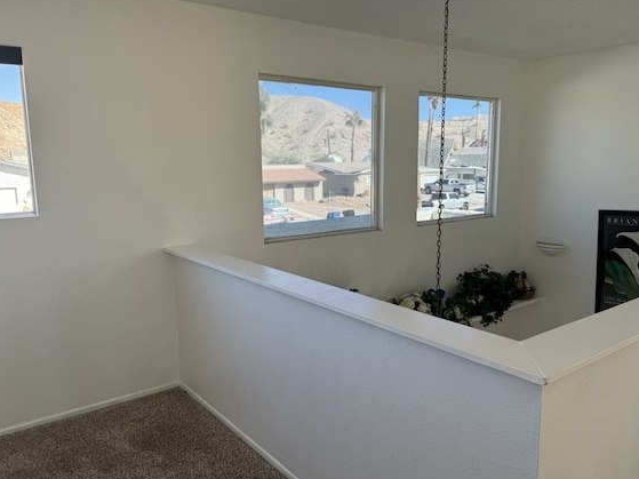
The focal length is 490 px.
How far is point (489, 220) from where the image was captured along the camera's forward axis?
15.5 ft

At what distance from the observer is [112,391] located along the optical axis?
2828 millimetres

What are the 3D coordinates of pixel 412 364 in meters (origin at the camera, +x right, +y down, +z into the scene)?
(0.28, 0.38, 1.52)

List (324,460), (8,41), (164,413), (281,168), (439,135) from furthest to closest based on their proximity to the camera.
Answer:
1. (439,135)
2. (281,168)
3. (164,413)
4. (8,41)
5. (324,460)

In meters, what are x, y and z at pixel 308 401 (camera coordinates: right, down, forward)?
(-0.05, 0.66, 1.99)

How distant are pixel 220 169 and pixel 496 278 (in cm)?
281

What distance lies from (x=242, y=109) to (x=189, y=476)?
206 cm

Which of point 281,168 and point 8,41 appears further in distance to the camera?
point 281,168

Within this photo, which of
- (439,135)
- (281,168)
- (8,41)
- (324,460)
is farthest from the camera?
(439,135)

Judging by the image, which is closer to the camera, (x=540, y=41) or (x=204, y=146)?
(x=204, y=146)

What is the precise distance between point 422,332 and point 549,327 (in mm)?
4015

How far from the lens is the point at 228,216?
10.1 feet

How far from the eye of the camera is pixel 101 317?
2.73 metres

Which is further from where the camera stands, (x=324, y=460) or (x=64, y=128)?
(x=64, y=128)

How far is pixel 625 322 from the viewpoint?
1.50 meters

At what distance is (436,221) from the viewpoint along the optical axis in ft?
14.1

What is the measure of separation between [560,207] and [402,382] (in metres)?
3.81

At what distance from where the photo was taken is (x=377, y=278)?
3.92 metres

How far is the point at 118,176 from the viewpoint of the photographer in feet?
8.75

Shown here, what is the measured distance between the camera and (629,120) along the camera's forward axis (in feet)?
13.8

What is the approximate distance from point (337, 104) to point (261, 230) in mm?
1114

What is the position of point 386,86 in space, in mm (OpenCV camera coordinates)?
(508, -1158, 3731)

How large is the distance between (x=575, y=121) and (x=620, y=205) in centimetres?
84
